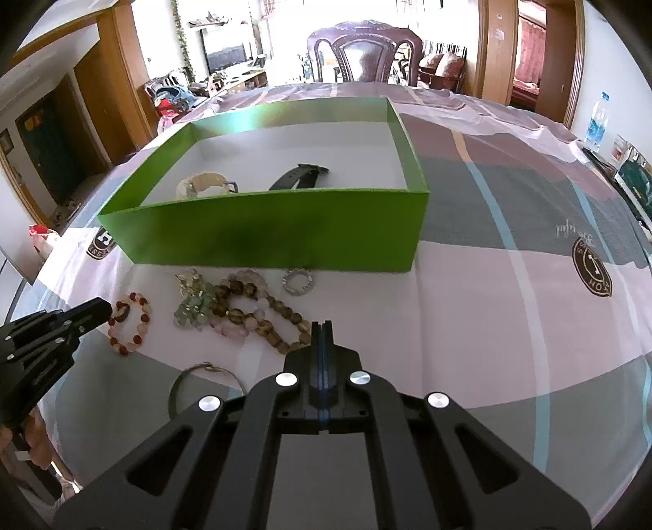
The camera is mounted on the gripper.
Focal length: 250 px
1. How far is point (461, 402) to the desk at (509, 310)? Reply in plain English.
The distance is about 8.3 centimeters.
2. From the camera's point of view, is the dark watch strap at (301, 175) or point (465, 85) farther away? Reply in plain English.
Point (465, 85) sits farther back.
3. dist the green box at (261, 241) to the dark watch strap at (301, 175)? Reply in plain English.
Just about 8.2 centimeters.
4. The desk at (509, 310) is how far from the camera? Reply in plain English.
15.2 centimeters from the camera.
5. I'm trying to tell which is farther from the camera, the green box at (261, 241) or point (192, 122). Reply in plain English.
The farther one is point (192, 122).
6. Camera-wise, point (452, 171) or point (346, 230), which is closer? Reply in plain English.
Point (346, 230) is closest.
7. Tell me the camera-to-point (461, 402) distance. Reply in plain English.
That's 12.0 centimeters.
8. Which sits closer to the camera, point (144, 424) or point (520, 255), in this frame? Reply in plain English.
Point (144, 424) is closer to the camera.
